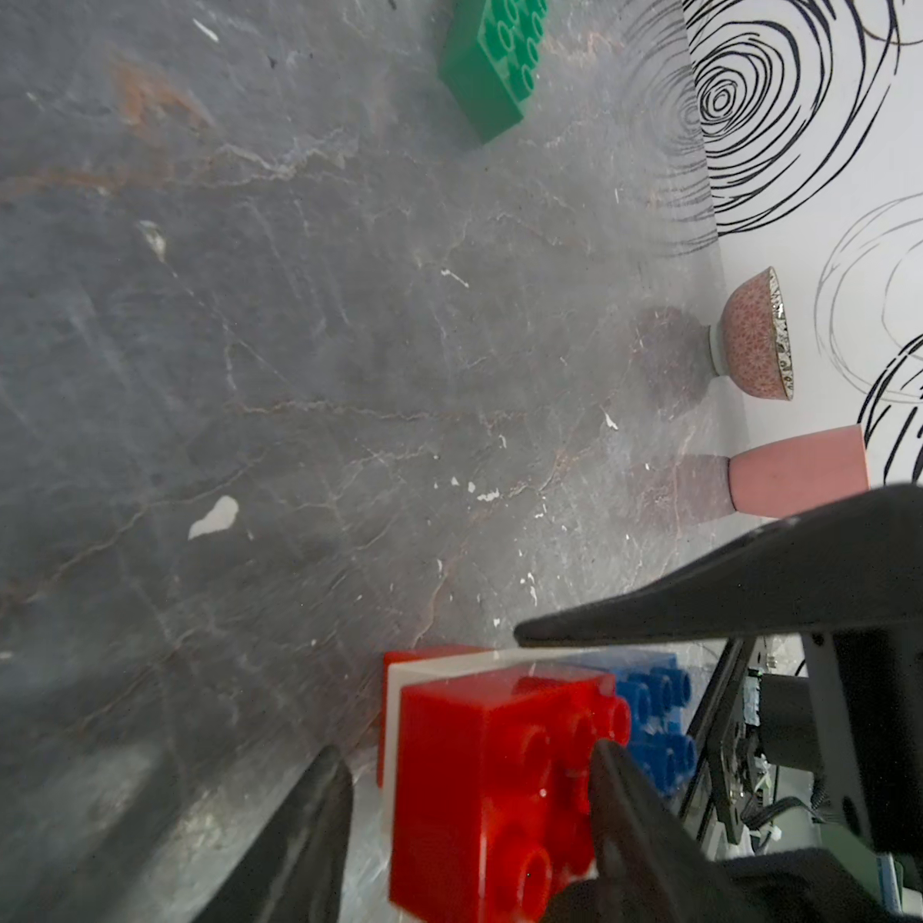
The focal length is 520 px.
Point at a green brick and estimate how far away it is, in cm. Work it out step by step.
Position in the image: (488, 65)
Edge pixels: (442, 58), (535, 73)
Apparent size = √((535 − 442)² + (73 − 58)²) = 94 px
Real size ≈ 3.6 cm
Distance = focal length × real size ÷ apparent size = 520 × 3.6 ÷ 94 = 19.9 cm
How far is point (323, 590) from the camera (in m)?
0.126
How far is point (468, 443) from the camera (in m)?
0.178
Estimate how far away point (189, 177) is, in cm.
11.1
